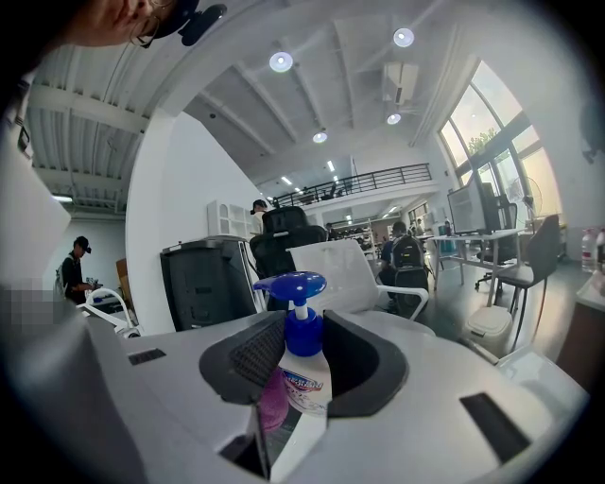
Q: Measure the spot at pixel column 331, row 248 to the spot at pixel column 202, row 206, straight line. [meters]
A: 2.295 meters.
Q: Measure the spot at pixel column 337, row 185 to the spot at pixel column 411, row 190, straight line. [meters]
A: 2.940 meters.
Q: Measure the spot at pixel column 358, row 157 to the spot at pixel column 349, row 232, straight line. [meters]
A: 3.173 meters.
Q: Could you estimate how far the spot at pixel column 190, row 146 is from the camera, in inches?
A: 71.5 inches.
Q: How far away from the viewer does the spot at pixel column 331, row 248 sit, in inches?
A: 32.3 inches.
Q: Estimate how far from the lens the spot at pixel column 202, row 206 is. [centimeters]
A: 205.3 centimeters.
